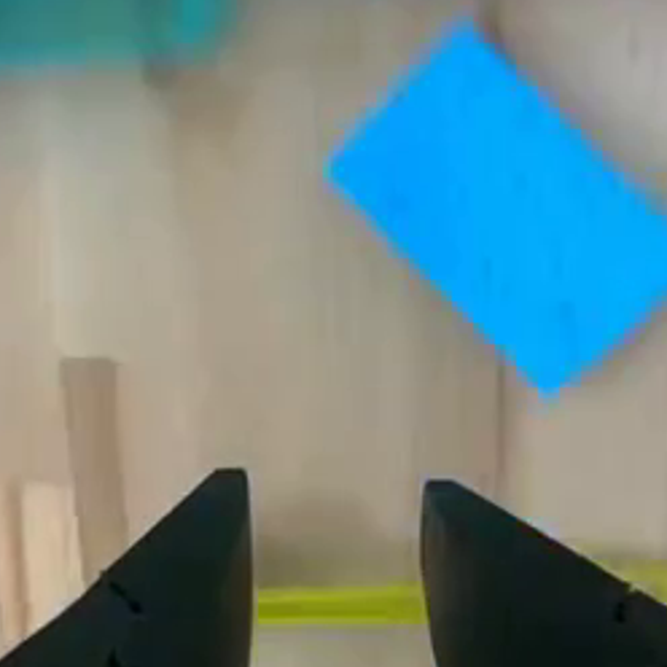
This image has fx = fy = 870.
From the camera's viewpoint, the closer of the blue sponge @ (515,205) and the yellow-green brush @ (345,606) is the blue sponge.
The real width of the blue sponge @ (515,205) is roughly 6.3 cm.
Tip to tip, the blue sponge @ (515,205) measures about 10.6 cm.
